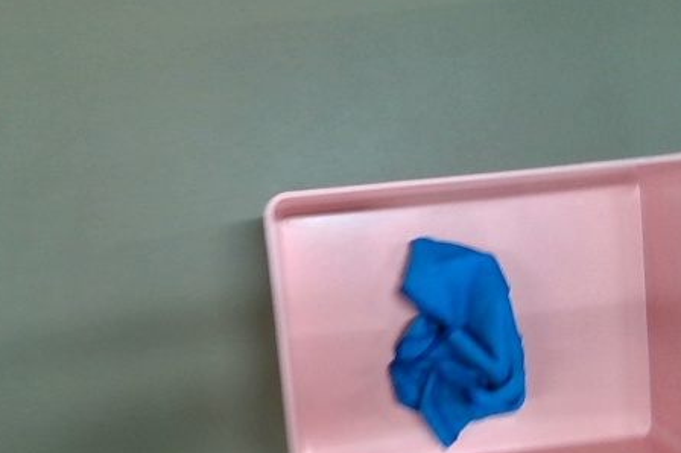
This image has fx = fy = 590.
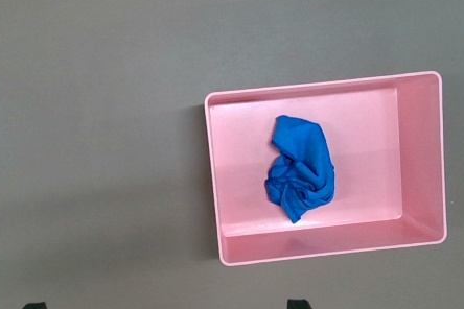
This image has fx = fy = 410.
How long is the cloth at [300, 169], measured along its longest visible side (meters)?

0.159 m

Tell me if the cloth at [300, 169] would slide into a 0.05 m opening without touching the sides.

no

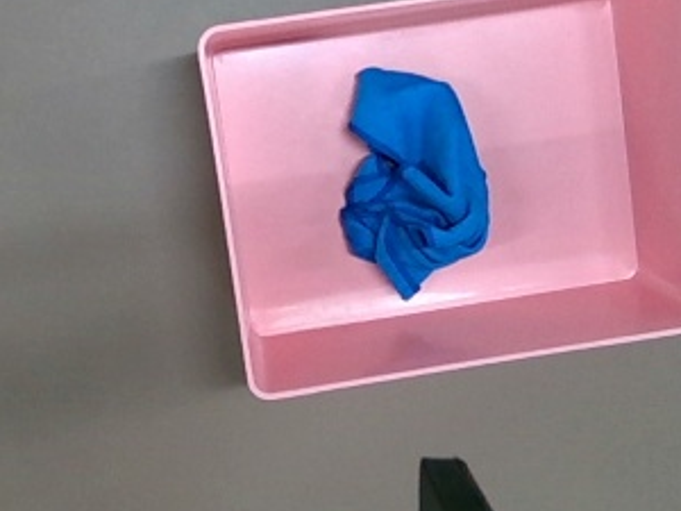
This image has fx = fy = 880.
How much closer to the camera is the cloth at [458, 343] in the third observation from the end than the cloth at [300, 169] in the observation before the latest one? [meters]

0.164 m

